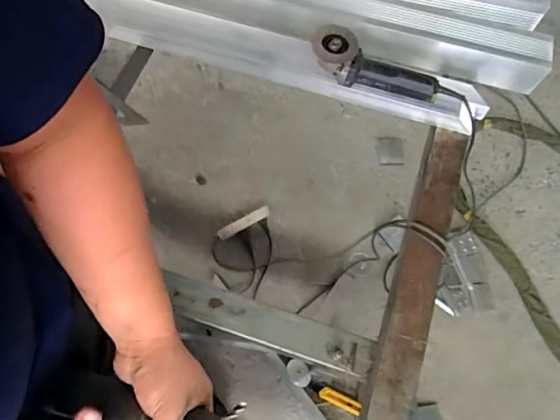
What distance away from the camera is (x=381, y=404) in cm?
84.4

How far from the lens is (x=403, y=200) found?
1.447 metres

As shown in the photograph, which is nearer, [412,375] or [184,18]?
[412,375]

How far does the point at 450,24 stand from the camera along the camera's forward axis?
109.4 cm

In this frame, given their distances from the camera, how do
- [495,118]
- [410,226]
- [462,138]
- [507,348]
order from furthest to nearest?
[495,118], [507,348], [462,138], [410,226]

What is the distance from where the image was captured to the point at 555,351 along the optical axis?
1319mm

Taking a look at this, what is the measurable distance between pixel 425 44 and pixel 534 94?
82.8 cm

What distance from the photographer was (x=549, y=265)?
4.736 ft

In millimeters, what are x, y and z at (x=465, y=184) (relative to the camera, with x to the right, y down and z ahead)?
(607, -85, 1488)

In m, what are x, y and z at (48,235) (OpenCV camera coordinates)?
(-0.190, 0.021, 0.381)

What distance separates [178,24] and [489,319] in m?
1.176

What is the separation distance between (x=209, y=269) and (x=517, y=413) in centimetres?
94.0

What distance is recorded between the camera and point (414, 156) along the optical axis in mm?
1525

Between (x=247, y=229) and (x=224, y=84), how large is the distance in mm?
508

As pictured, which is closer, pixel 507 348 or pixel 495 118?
pixel 507 348

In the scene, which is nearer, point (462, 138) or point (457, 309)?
point (462, 138)

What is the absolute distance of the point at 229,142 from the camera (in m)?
1.524

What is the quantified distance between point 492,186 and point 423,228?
0.712 metres

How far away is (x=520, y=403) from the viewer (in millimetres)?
1271

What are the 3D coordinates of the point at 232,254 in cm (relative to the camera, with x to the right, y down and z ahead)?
(-13.9, 13.0, 135.8)

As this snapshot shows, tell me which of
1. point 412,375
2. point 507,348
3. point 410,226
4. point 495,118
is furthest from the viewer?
point 495,118

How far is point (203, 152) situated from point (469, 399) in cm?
107.2

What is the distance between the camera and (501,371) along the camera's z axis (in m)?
1.300
